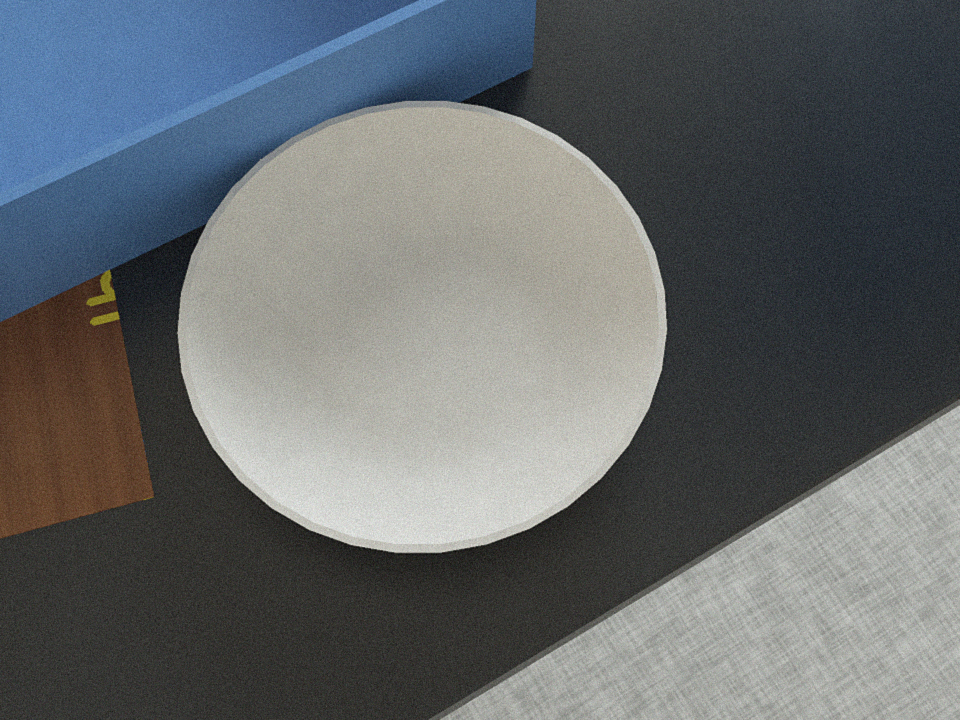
**Question:** What's the depth to the bowl located at (422, 326), in centimeters? Tell me briefly.
**Answer:** Maybe 50.6 centimeters.

**Question:** What's the depth to pixel (218, 186), in centimeters? Tell me briefly.
**Answer:** Maybe 50.7 centimeters.

**Question:** What's the depth to pixel (481, 31), in centimeters? Tell me briefly.
**Answer:** Maybe 50.7 centimeters.

**Question:** What's the depth to pixel (82, 79), in centimeters? Tell me briefly.
**Answer:** Maybe 54.8 centimeters.

**Question:** What's the depth to pixel (754, 640), in centimeters? Tell me briefly.
**Answer:** Maybe 135.0 centimeters.

